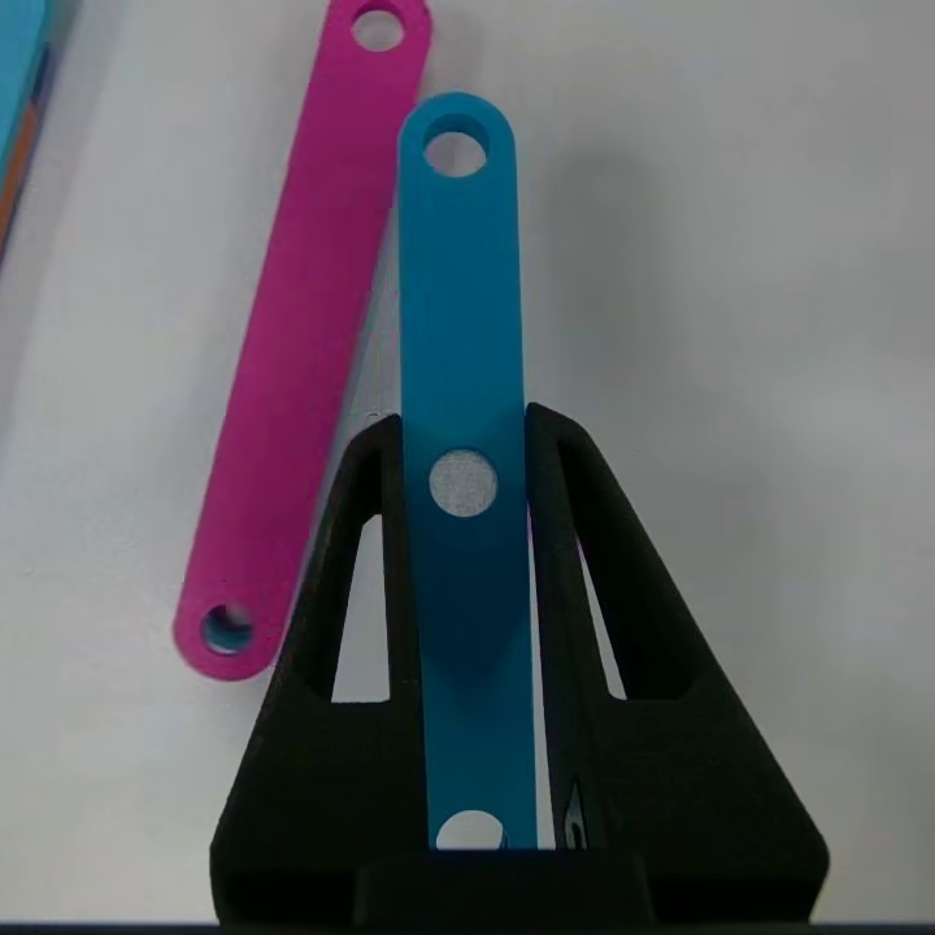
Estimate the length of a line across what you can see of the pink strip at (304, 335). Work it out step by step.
True span ≈ 2.0 cm
Endpoints: (249, 321), (355, 348)
Apparent span = √((355 − 249)² + (348 − 321)²) = 109 px
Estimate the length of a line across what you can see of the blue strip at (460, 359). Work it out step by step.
True span ≈ 10.8 cm
Endpoints: (452, 93), (476, 809)
Apparent span = √((476 − 452)² + (809 − 93)²) = 716 px
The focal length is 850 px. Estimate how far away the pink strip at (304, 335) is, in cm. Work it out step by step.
Depth = focal length × true span / apparent span = 850 × 2.0 / 109 = 15.6 cm
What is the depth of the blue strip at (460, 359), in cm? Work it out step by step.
Depth = focal length × true span / apparent span = 850 × 10.8 / 716 = 12.8 cm
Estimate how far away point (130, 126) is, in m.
0.165
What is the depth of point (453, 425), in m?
0.127
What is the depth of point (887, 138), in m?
0.168
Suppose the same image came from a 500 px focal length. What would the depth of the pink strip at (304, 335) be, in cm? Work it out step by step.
Depth = focal length × true span / apparent span = 500 × 2.0 / 109 = 9.2 cm
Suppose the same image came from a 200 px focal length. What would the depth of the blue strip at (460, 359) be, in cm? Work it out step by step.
Depth = focal length × true span / apparent span = 200 × 10.8 / 716 = 3.0 cm
